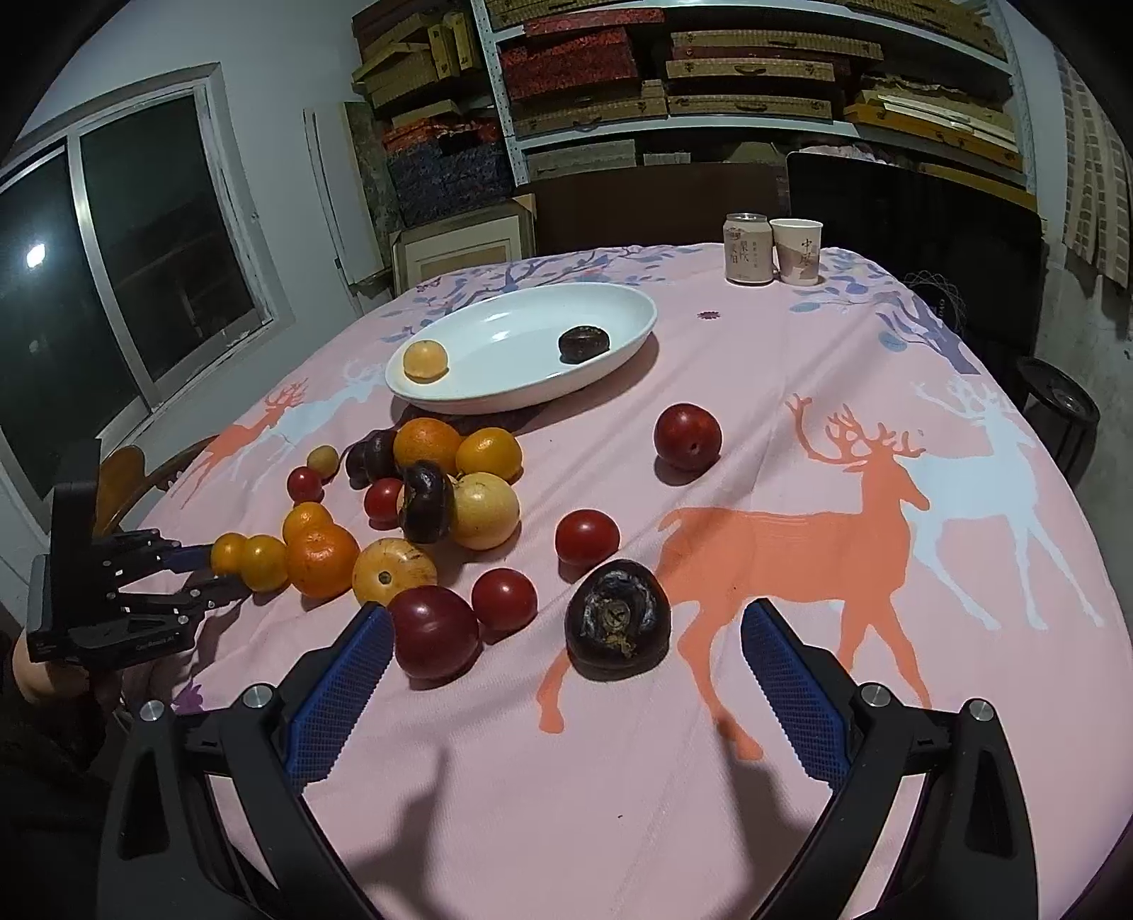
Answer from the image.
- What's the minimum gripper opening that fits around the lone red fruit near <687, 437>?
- 4.0 centimeters
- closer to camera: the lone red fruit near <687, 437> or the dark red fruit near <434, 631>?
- the dark red fruit
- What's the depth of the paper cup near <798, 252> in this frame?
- 43.8 centimeters
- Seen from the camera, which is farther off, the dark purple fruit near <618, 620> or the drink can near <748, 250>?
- the drink can
